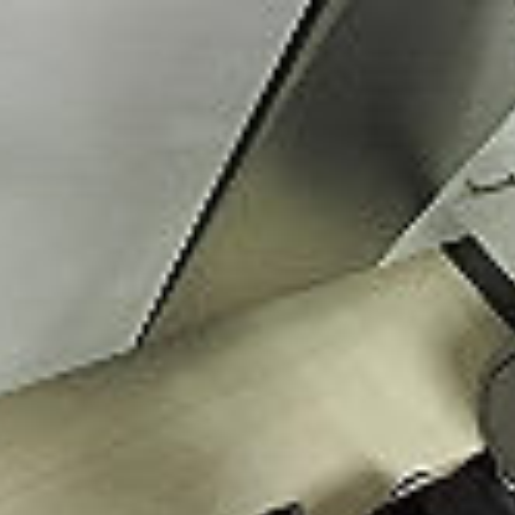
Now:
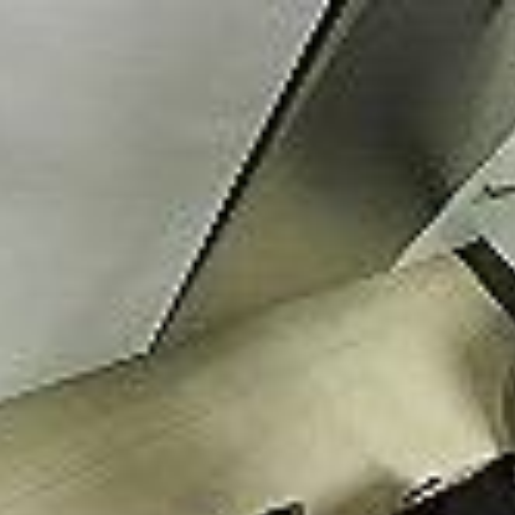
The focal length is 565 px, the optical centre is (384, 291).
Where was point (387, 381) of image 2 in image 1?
[373, 377]
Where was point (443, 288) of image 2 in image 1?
[430, 283]
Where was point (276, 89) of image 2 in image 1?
[257, 89]
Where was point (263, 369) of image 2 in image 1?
[249, 366]
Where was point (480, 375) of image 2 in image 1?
[466, 370]
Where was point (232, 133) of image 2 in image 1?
[212, 135]
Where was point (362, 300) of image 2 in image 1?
[349, 297]
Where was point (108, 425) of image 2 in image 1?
[92, 423]
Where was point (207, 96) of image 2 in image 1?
[188, 96]
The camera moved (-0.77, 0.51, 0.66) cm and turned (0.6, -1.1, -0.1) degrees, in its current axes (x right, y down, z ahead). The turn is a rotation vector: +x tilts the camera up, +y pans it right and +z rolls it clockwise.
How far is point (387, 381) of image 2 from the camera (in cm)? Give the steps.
In image 1: (373, 377)
Lens distortion: small
With the camera's turn undone = (373, 377) rotated by (-0.6, 1.1, 0.1) degrees = (384, 383)
Disparity in x = 384 - 387 = -3 px, too small to triangulate
Depth ~ 126.9 cm
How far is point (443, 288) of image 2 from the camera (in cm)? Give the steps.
In image 1: (430, 283)
Lens distortion: small
With the camera's turn undone = (430, 283) rotated by (-0.6, 1.1, 0.1) degrees = (441, 289)
Disparity in x = 441 - 443 = -2 px, too small to triangulate
Depth ~ 165.2 cm
